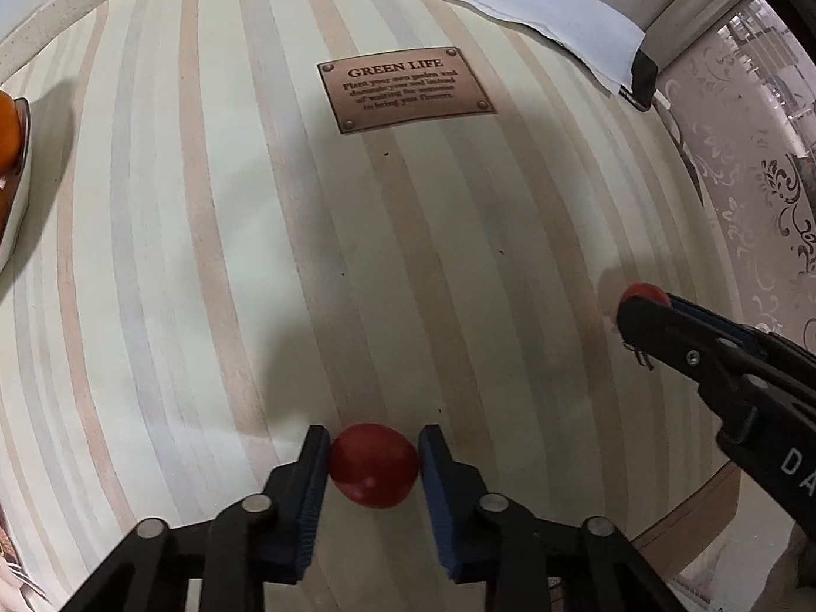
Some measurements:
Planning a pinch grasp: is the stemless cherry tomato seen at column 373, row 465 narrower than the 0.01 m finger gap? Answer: no
